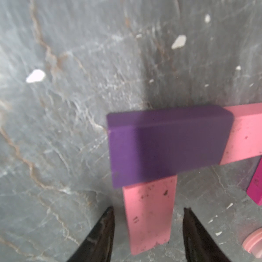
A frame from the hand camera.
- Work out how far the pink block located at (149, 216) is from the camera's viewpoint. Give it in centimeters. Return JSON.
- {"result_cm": 8.3}
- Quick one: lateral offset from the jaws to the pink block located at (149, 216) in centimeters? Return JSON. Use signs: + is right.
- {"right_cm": -0.1}
